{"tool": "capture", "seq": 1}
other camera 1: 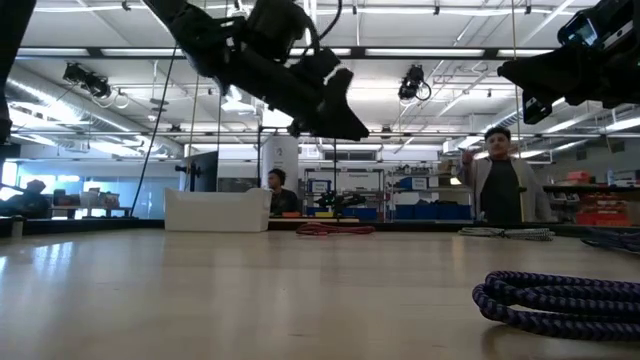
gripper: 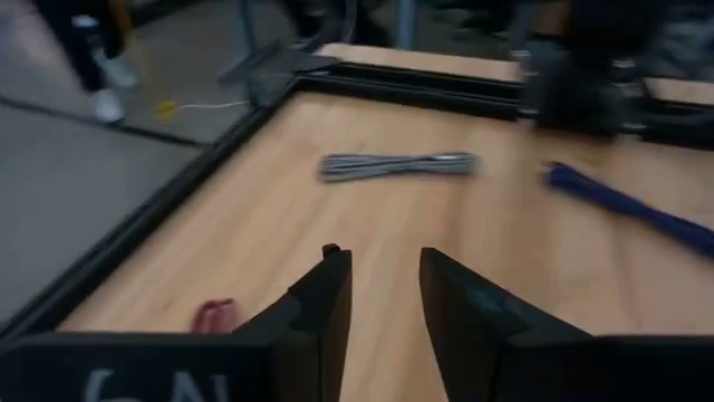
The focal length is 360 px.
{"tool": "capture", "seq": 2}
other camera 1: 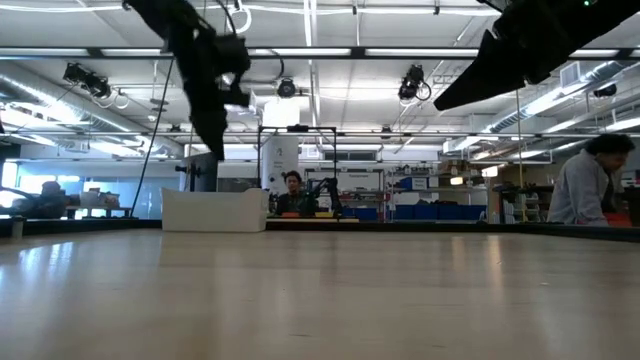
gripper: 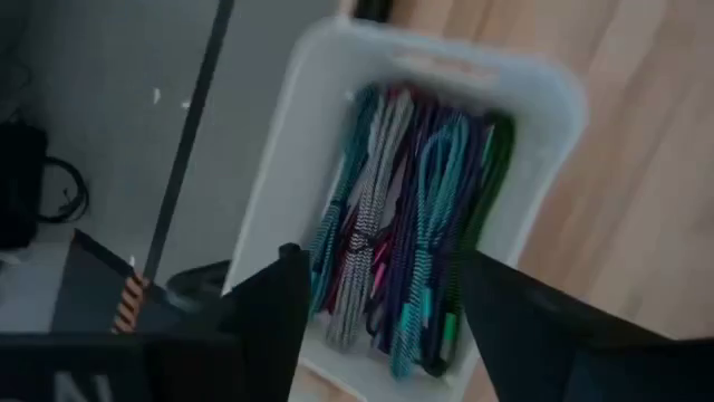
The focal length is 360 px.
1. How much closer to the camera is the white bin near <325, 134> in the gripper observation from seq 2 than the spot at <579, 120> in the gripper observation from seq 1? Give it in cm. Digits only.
18.0
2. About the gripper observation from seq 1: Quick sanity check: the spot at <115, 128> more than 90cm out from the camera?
yes
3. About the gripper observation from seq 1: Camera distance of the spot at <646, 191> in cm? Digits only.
33.3
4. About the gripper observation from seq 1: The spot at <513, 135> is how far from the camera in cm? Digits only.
40.4
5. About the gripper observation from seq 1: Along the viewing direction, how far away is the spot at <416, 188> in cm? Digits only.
34.7
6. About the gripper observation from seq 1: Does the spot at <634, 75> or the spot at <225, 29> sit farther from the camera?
spot at <225, 29>
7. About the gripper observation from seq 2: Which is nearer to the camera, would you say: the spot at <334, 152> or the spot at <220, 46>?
spot at <334, 152>
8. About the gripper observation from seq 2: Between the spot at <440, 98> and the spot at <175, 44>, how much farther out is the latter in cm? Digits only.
110.3
